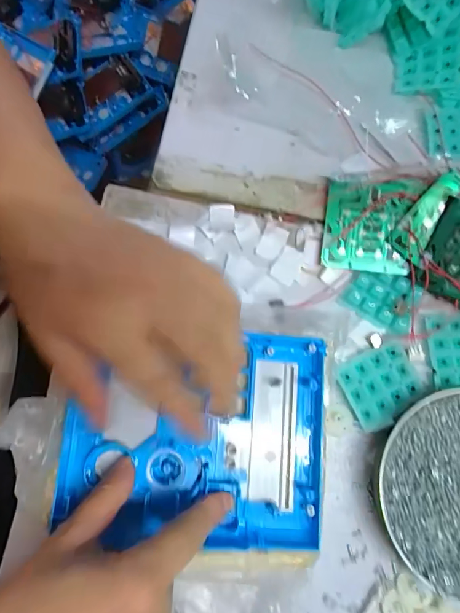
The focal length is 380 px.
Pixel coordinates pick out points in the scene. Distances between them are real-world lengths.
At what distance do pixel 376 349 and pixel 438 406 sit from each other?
57mm

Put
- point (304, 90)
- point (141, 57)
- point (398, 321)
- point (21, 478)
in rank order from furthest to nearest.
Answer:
point (141, 57) → point (304, 90) → point (398, 321) → point (21, 478)

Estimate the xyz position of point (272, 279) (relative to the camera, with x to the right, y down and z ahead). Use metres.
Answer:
(0.034, -0.022, 0.310)

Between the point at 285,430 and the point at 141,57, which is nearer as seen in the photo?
the point at 285,430

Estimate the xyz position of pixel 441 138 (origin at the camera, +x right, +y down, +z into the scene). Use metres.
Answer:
(0.181, -0.144, 0.330)

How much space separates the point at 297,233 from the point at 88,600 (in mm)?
266

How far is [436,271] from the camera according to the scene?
11.43 inches

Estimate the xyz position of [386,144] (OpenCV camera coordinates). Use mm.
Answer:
(132, -137, 325)

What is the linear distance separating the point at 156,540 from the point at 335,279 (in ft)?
0.717

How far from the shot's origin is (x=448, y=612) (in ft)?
0.869

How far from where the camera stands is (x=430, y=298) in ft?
1.001

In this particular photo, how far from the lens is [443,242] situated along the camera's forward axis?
0.283 metres

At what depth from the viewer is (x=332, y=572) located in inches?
10.59

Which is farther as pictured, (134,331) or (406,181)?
(406,181)

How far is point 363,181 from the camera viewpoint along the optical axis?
301 millimetres

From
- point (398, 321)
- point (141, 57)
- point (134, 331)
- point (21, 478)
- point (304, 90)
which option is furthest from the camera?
point (141, 57)

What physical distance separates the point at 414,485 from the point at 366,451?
0.037 m

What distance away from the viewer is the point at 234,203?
314 mm

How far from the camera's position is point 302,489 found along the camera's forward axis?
0.820 feet

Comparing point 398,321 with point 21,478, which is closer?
point 21,478

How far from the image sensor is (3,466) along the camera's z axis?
14.22 inches

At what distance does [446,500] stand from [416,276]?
162 millimetres

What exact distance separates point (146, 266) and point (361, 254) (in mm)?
186
